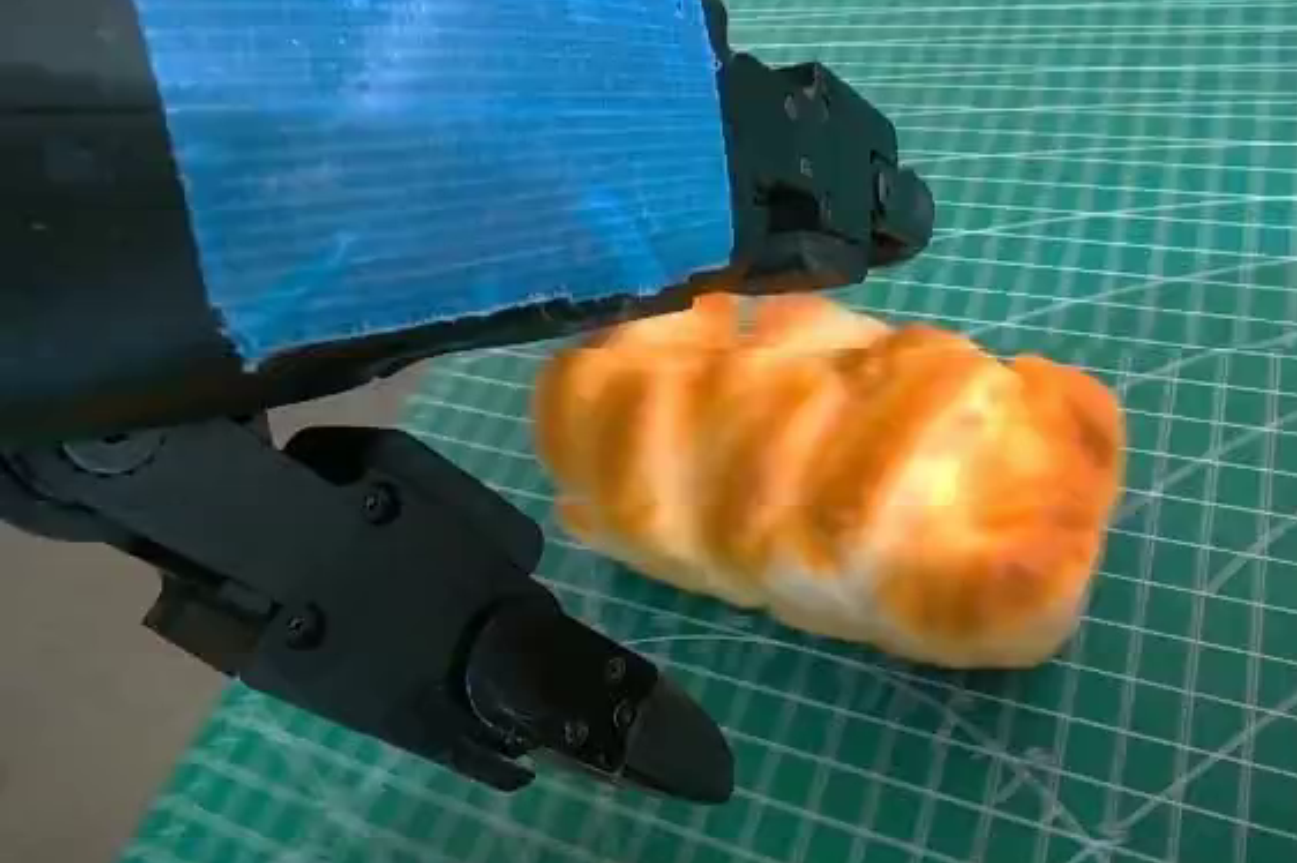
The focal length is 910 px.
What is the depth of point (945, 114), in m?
0.259
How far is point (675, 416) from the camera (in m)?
0.159
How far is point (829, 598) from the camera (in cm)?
15.2
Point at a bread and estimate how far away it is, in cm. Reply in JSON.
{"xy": [901, 490], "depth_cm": 14.2}
